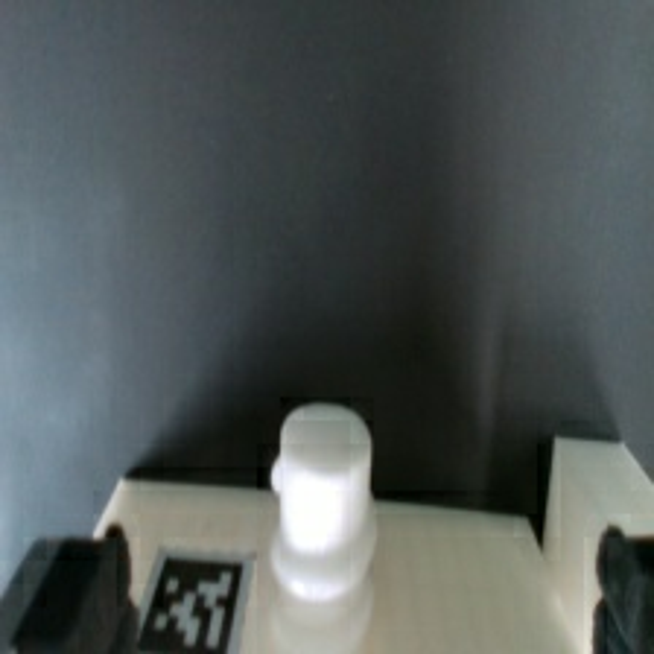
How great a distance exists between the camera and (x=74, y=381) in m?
0.132

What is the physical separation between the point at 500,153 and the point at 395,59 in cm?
3.1

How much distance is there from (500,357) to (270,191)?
2.71 inches

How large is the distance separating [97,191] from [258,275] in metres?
0.044

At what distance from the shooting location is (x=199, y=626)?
104mm

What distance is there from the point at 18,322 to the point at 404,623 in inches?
4.46

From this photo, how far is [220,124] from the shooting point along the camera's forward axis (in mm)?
119

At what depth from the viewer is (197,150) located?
120mm

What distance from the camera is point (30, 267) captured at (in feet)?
0.414

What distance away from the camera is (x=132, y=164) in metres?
0.121

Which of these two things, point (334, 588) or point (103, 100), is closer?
point (334, 588)

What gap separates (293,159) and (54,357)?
0.247 feet

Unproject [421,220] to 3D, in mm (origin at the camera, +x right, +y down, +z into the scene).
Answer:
(24, -15, 123)

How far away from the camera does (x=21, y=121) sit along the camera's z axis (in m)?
0.119

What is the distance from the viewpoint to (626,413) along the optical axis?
13.2 centimetres

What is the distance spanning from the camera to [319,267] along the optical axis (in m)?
0.125

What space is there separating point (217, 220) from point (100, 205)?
0.101ft

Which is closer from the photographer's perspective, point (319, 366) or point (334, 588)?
point (334, 588)

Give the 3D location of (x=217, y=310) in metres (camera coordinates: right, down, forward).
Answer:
(-0.032, -0.002, 0.128)

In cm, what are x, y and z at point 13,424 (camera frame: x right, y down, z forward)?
(-9.3, 1.7, 13.4)

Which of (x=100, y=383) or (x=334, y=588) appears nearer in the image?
(x=334, y=588)
